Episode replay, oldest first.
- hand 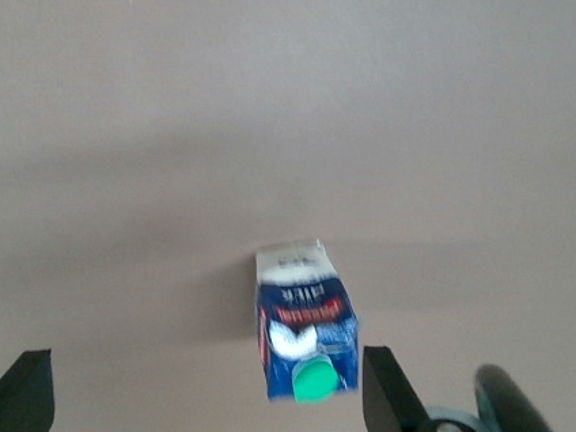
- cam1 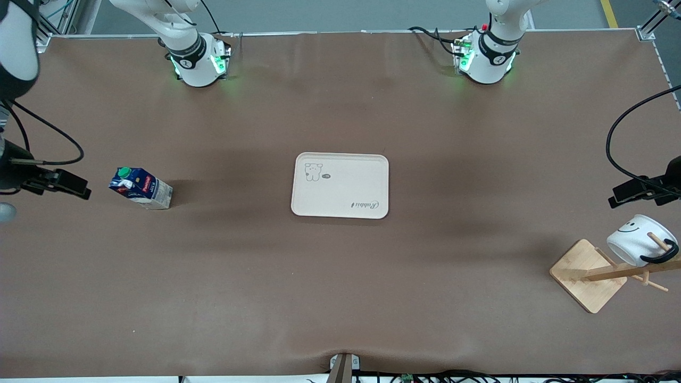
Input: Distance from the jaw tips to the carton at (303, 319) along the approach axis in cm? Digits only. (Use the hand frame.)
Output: 21.8
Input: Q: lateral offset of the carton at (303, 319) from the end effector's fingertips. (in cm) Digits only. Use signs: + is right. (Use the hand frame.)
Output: +5.8
